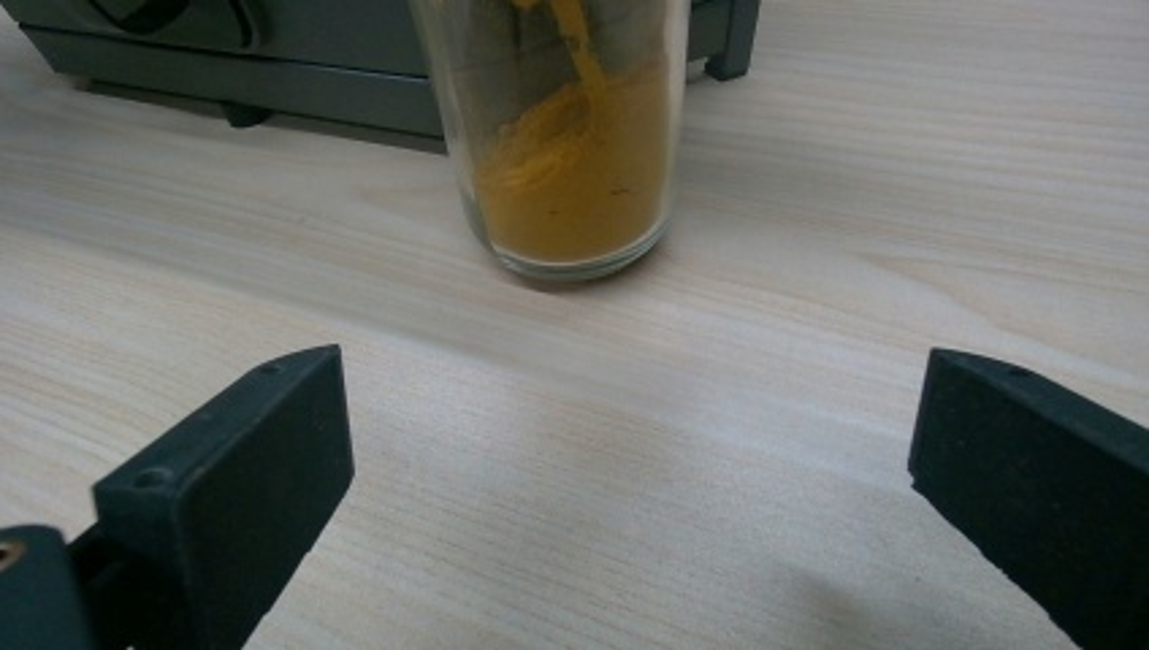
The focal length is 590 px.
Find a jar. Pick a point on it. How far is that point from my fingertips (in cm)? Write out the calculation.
Where the fingertips would meet: at (619, 370), depth ≈ 11.2 cm
Jar: at (570, 134), depth ≈ 12.7 cm
Forward = object depth − fingertip depth = 12.7 − 11.2 = 1.5 cm
Right of the fingertips ≈ -0.9 cm
Down from the fingertips ≈ -5.0 cm
Total distance = √(forward² + right² + down²) = √(1.5² + (-0.9)² + (-5.0)²) = 5.3 cm
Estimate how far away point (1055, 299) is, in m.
0.148
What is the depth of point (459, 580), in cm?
11.2
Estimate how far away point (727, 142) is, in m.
0.202
